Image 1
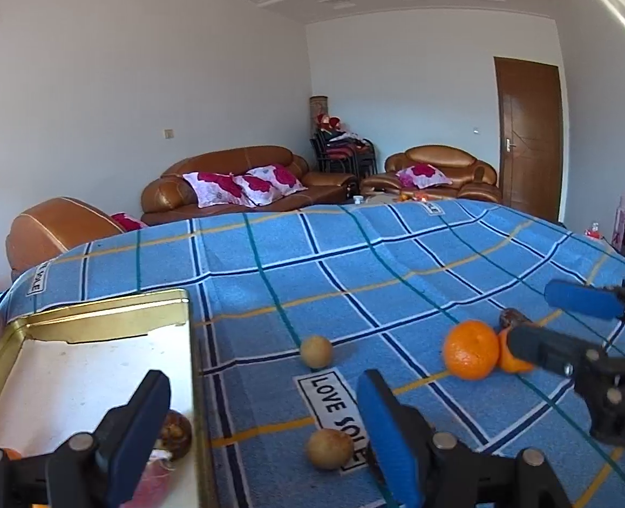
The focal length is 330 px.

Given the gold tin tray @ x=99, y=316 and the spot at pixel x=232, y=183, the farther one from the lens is the spot at pixel x=232, y=183.
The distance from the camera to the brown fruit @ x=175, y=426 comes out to 15.9 cm.
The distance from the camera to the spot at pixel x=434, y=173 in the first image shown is 330.2 cm.
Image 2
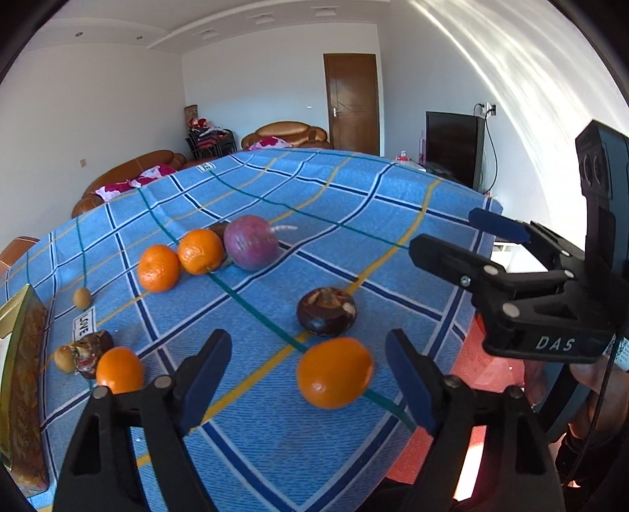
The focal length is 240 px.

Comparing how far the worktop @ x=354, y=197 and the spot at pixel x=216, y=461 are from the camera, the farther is the worktop @ x=354, y=197.
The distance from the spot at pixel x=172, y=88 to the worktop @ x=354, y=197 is 456.2 cm.
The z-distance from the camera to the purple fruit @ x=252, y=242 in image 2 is 20.0 cm.
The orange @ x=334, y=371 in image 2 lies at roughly 10.5 cm from the camera.
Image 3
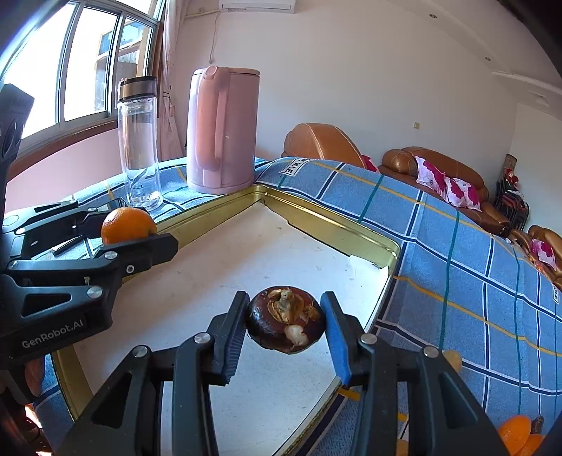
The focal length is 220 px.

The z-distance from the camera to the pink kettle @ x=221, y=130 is 28.6 cm.
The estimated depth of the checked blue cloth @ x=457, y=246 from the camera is 24.9 cm.
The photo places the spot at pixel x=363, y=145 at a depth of 225.2 cm.
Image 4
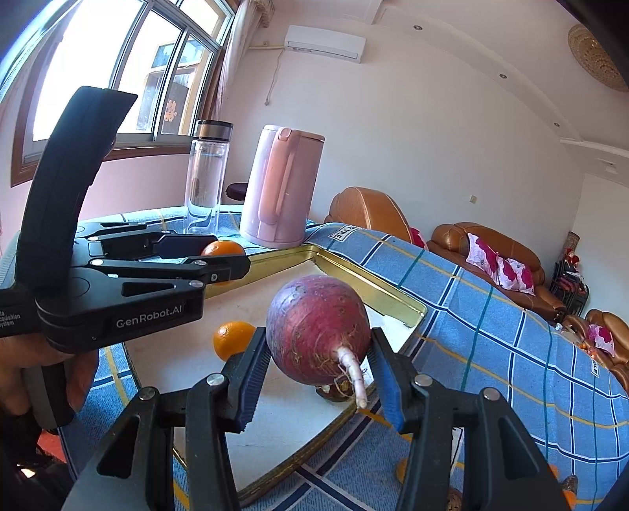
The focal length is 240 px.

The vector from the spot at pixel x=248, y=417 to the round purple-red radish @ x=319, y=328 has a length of 4.3 cm.
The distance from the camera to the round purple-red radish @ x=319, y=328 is 9.1 cm.
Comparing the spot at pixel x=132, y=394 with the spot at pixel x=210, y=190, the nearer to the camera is the spot at pixel x=132, y=394.
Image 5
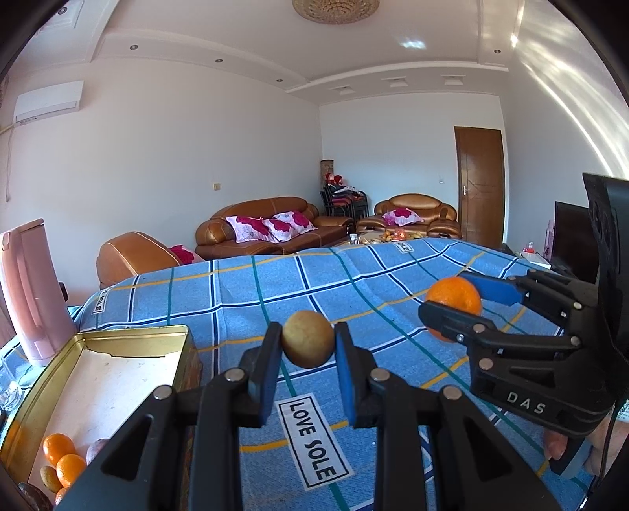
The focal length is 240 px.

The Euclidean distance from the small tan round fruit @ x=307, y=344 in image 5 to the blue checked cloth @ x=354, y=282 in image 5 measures 31.1 cm.
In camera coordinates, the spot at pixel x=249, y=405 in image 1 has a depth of 21.3 cm.
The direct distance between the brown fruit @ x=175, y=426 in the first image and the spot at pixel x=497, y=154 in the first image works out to 438.9 cm.
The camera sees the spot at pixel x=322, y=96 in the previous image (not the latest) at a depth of 198.0 cm.
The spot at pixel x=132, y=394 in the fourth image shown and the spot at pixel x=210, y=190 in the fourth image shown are 31.4 cm apart.
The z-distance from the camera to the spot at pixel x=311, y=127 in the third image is 125.7 cm.
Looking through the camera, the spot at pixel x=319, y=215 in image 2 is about 31.3 cm away.
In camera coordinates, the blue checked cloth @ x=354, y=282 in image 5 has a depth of 40.4 cm.
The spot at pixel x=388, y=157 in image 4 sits 223.5 cm from the camera.
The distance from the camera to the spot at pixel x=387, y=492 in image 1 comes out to 14.6 cm.
